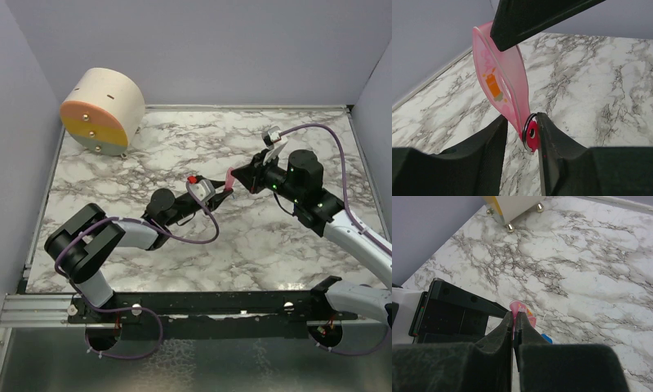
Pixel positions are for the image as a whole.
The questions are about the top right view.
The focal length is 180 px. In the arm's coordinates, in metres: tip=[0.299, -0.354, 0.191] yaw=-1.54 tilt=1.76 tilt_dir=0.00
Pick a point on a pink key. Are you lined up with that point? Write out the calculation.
Pink key: at (502, 79)
Going straight down, the gripper lands at: (522, 117)
Offset right in the image ≈ -0.005 m
Offset up in the image ≈ -0.002 m
Image right, in the arm's axes = (cos(yaw), sin(yaw)) = (cos(-1.54), sin(-1.54)) = (0.031, -1.000)
Image up, in the arm's axes = (-sin(yaw), cos(yaw)) = (1.000, 0.031)
Move = offset right × image right + offset up × image up = -0.005 × (0.031, -1.000) + (-0.002) × (1.000, 0.031) = (-0.002, 0.005) m
Goal = tip + move = (0.299, -0.354) + (-0.002, 0.005) = (0.297, -0.349) m
Distance to move = √((-0.002)² + 0.005²) = 0.005 m
Lined up (within 0.02 m)? 0.005 < 0.02, so yes
